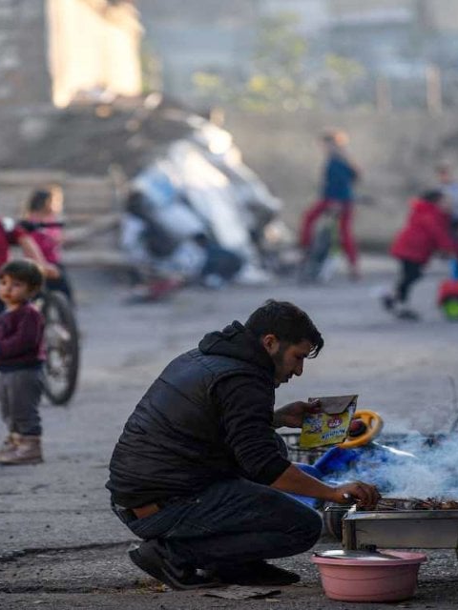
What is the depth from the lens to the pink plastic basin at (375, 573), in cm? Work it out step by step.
Edge pixels: (311, 560), (425, 561)
Physical span across the view ≈ 37.5 cm
Apparent span = √((425 − 311)² + (561 − 560)²) = 114 px
Focal length ≈ 3260 px
Distance from the camera = focal length × physical span / apparent span = 3260 × 37.5 / 114 = 1072.4 cm
